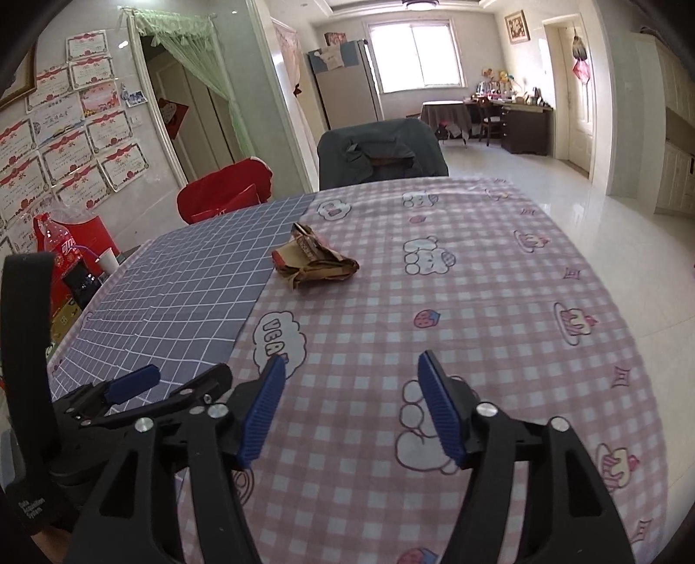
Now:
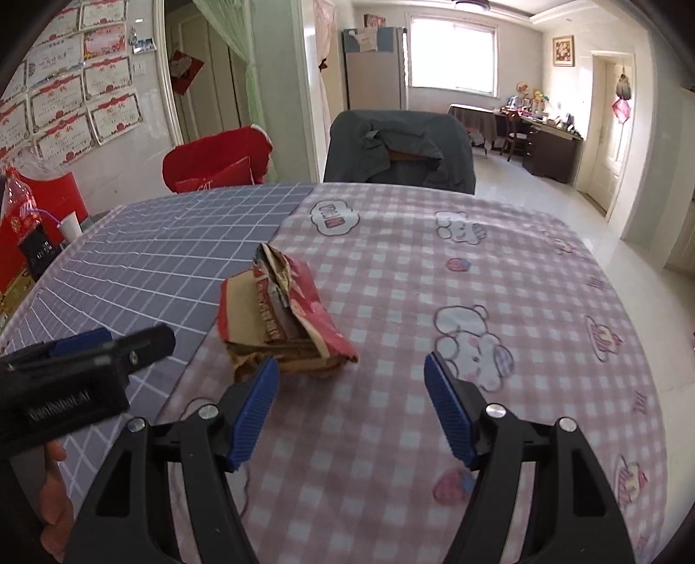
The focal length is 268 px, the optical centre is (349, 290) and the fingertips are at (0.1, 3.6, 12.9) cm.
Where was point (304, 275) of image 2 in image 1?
[322, 239]
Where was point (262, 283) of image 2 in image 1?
[301, 238]
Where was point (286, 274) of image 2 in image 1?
[313, 233]
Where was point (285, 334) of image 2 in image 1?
[318, 257]
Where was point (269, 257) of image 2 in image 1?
[300, 228]
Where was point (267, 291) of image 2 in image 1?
[305, 239]
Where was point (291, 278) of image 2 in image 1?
[316, 237]
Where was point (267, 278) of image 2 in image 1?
[303, 235]
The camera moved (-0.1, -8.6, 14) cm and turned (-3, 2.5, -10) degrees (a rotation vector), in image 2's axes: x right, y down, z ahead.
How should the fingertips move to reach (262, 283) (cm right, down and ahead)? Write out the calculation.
In image 1: (301, 238)
Lens distortion: small
Without the rotation = (301, 238) rotated by (3, -2.5, 10) degrees = (299, 214)
Parallax in y = 214 - 283 = -69 px
Pixels from centre = 214 - 290 = -76 px
Depth = (focal length * move down - pixels from centre * move ahead) / parallax = (268 * (-8.6) - (-76) * 14) / (-69) = (-2304.8 - (-1064)) / (-69) = -1240.8 / (-69) = 18.0 cm
Right of the camera: about -6.1 cm
Down from the camera: about -0.5 cm
From the fingertips = (right, down, depth) - fingertips = (-6.1, -0.5, 18.0) - (0.1, 3.6, 12.9) = (-6.2, -4.1, 5.1) cm
Would the fingertips close on that exact spot? no
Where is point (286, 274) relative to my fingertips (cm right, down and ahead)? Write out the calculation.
In image 1: (313, 233)
Lens distortion: small
Without the rotation = (313, 233) rotated by (3, -2.5, 10) degrees = (312, 211)
Parallax in y = 211 - 274 = -63 px
Pixels from centre = 211 - 290 = -79 px
Depth = (focal length * move down - pixels from centre * move ahead) / parallax = (268 * (-8.6) - (-79) * 14) / (-63) = (-2304.8 - (-1106)) / (-63) = -1198.8 / (-63) = 19.0 cm
Right of the camera: about -4.6 cm
Down from the camera: about -1.2 cm
From the fingertips = (right, down, depth) - fingertips = (-4.6, -1.2, 19.0) - (0.1, 3.6, 12.9) = (-4.7, -4.8, 6.1) cm
Would the fingertips close on that exact spot? no
